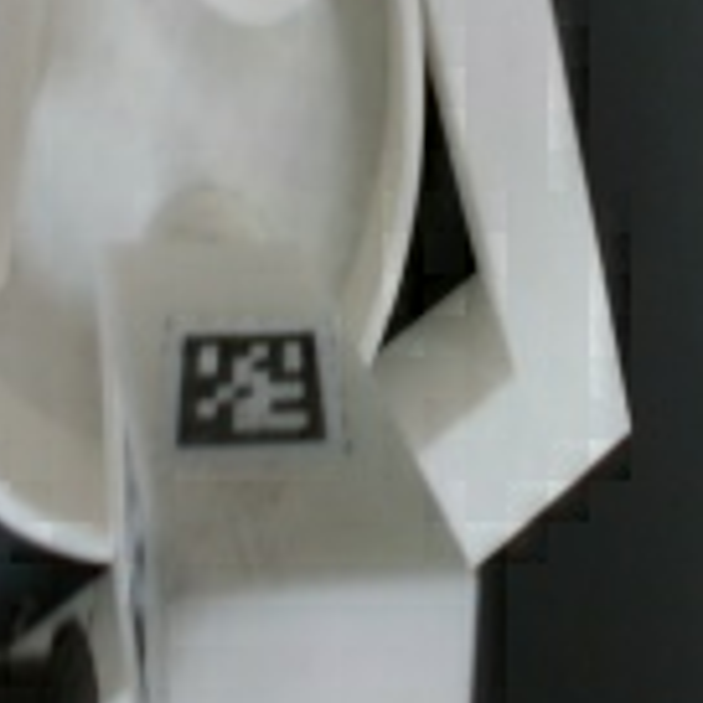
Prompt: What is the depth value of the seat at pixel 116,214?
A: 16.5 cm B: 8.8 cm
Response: A: 16.5 cm

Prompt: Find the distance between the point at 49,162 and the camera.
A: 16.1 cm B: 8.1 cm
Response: A: 16.1 cm

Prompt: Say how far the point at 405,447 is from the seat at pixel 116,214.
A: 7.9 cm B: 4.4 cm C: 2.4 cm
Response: A: 7.9 cm

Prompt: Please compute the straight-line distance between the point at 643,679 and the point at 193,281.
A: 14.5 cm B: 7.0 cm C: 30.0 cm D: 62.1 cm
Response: A: 14.5 cm

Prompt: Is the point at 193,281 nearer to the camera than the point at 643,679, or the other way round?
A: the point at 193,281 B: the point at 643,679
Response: A: the point at 193,281

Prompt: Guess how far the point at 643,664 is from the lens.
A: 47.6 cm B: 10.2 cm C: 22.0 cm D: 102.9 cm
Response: C: 22.0 cm

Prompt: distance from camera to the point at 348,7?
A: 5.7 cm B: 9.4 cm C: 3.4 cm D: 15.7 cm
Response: D: 15.7 cm

